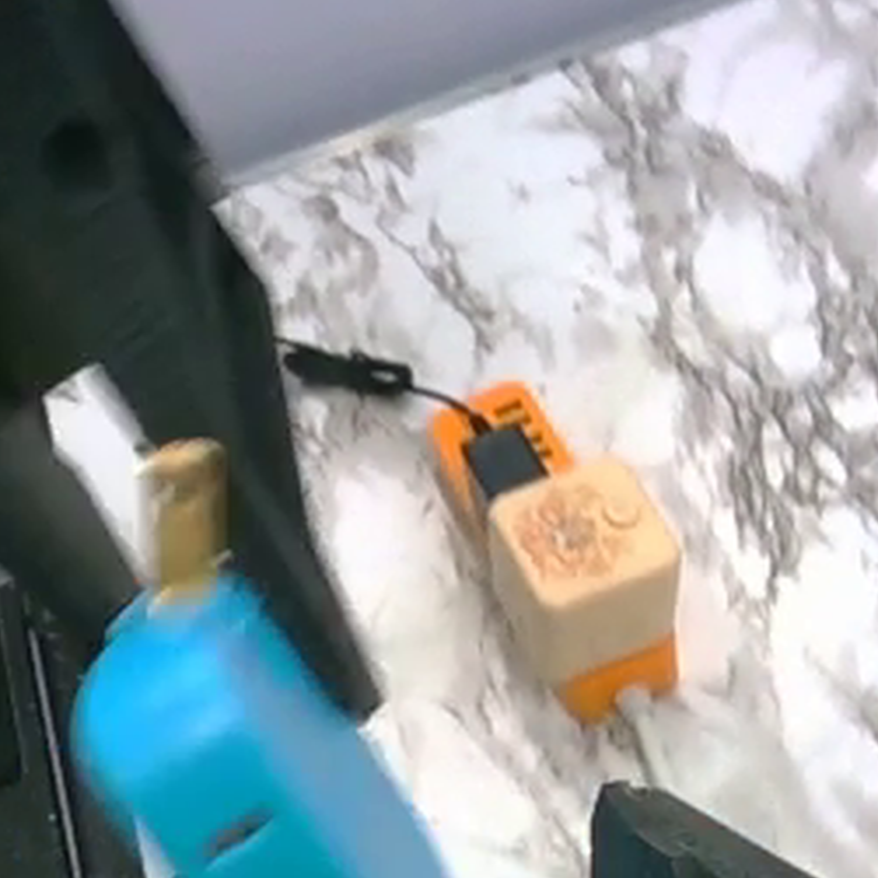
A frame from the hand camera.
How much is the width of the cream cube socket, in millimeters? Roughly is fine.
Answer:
approximately 66 mm
